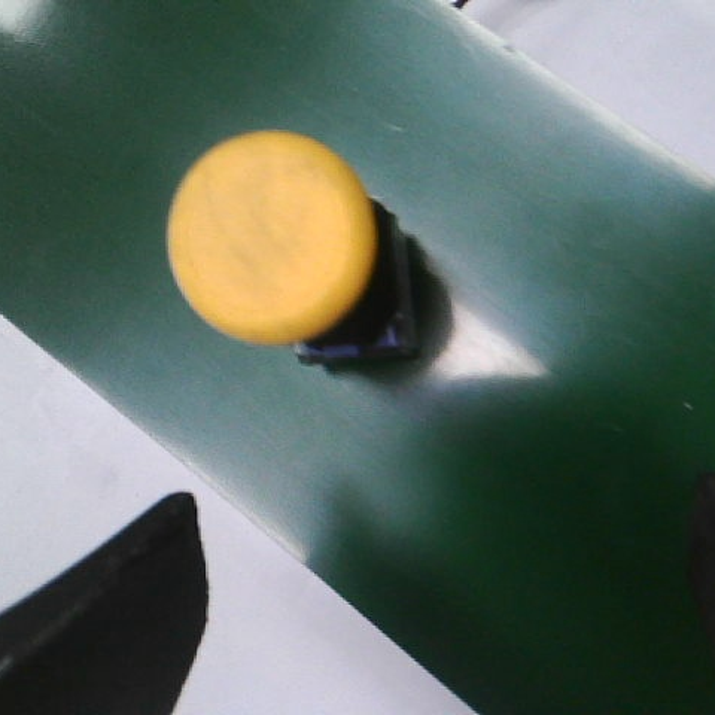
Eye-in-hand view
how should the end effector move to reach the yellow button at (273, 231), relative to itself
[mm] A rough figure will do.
32 mm left; 43 mm up; 29 mm forward
